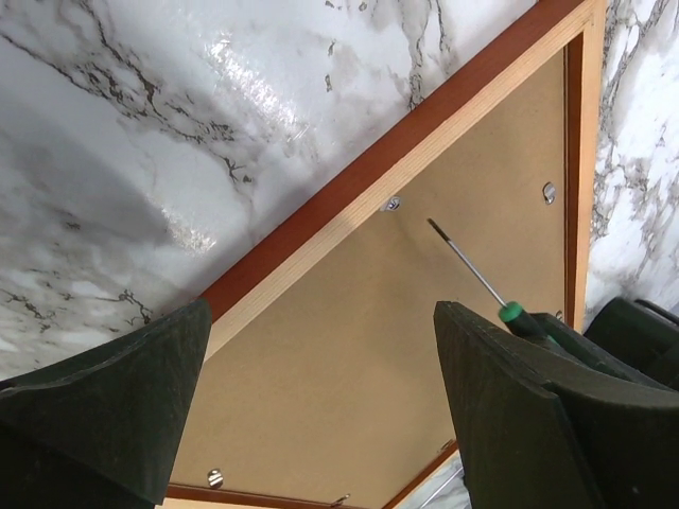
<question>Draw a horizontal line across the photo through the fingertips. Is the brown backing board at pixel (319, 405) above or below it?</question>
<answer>Below.</answer>
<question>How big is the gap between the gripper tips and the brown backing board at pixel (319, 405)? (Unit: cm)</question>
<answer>Around 15 cm.</answer>
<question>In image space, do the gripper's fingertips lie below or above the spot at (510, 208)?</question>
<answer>Below.</answer>
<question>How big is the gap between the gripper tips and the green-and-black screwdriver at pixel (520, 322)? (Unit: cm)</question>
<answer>Around 8 cm.</answer>
